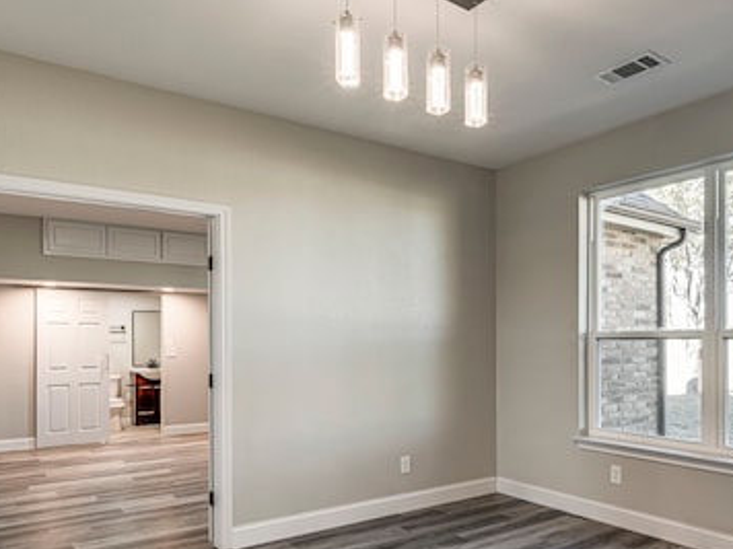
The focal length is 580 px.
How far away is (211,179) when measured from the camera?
376 cm

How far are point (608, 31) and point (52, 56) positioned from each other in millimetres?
2832

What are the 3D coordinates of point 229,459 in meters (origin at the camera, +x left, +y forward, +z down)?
(0.85, 3.60, 1.18)

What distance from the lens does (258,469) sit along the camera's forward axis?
12.1 ft

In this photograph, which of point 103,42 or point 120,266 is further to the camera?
point 120,266

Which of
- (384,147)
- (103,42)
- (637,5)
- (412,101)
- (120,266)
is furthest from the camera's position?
(120,266)

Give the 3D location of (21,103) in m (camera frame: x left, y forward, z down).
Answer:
(1.76, 3.28, -0.85)

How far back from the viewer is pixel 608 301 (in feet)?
13.6

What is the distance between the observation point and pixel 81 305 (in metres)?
7.76

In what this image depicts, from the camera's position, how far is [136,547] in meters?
3.62

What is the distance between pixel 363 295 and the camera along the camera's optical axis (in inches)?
168

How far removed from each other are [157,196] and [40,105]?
70 centimetres

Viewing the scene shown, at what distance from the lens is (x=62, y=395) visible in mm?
7496

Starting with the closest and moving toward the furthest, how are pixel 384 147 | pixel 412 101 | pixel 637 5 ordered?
1. pixel 637 5
2. pixel 412 101
3. pixel 384 147

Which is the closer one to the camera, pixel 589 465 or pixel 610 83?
pixel 610 83

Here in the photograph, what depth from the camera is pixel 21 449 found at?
7234mm

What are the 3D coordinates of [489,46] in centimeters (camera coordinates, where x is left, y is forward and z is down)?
(-64, 304, -114)

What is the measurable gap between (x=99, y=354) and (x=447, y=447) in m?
5.27

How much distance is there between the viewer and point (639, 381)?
3.85 m

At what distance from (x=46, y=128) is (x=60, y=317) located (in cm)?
500

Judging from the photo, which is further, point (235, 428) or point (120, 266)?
point (120, 266)

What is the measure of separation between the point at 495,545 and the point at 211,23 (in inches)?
130

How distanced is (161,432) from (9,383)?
199 centimetres
